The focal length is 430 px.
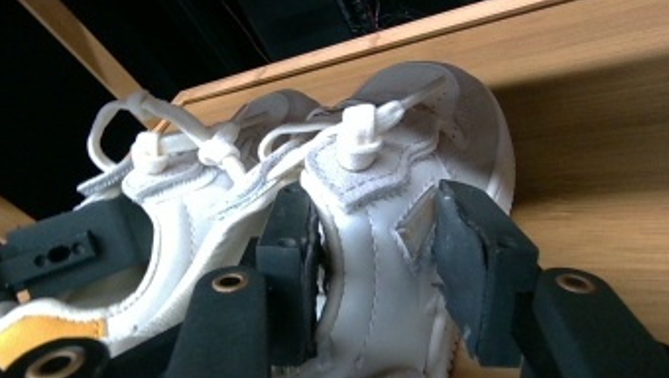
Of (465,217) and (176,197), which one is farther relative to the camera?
(176,197)

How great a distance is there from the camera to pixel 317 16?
1585 mm

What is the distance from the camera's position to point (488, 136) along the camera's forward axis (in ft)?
0.422

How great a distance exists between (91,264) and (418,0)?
6.348ft

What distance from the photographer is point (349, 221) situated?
89 mm

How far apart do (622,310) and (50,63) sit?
127.0cm

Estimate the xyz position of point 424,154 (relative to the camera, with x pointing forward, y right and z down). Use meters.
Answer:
(0.109, 0.023, -0.009)

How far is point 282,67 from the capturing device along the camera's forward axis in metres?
0.327

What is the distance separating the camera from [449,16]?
25.9cm

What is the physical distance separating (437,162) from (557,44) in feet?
0.432

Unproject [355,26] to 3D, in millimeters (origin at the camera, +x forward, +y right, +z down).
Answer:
(1738, 85, -663)

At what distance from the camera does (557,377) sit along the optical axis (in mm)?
62

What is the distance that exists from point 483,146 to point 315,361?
7.9 cm

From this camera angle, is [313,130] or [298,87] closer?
[313,130]

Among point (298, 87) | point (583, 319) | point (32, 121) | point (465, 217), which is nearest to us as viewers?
point (583, 319)

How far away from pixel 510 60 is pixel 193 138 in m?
0.158

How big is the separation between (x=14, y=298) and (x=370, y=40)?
0.785ft

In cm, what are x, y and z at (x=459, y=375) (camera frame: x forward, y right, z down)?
(10.0, 2.9, 4.4)

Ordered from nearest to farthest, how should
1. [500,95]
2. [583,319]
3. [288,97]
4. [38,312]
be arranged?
[583,319]
[38,312]
[288,97]
[500,95]

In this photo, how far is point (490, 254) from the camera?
0.237ft

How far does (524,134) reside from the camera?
0.172m

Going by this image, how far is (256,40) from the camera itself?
1.536 metres

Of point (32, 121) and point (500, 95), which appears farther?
point (32, 121)
